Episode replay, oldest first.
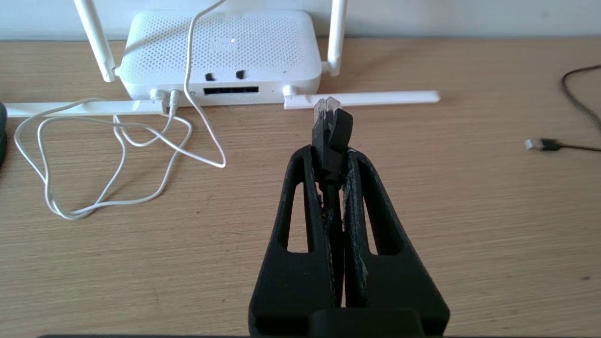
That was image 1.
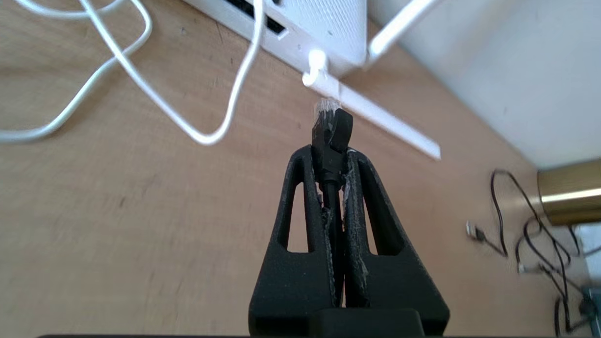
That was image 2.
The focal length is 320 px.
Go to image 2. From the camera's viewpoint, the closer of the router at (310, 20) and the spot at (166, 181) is the spot at (166, 181).
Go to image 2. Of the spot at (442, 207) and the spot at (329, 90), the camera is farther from the spot at (442, 207).
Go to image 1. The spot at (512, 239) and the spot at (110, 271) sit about 0.329 m from each other.
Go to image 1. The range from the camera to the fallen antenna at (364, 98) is 0.339 m.
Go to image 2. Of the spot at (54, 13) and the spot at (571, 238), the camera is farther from the spot at (571, 238).
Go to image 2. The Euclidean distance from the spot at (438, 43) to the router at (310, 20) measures 0.227 m.
